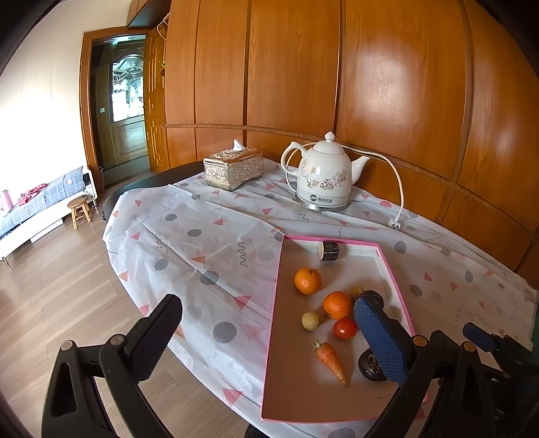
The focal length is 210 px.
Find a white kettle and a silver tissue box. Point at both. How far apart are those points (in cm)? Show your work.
White kettle: at (324, 175), depth ≈ 46.6 cm
Silver tissue box: at (233, 168), depth ≈ 57.6 cm
Gap across the image ≈ 24.0 cm
Depth gap = 57.6 - 46.6 = 11.0 cm
Straight-line distance = √(gap across the image² + depth gap²) = √(24.0² + 11.0²) = 26.4 cm
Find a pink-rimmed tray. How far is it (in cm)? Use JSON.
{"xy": [331, 401], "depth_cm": 16.2}
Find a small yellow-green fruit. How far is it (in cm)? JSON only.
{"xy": [311, 320], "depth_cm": 23.3}
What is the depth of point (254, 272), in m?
0.334
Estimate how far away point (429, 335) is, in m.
0.218
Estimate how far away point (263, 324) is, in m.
0.251
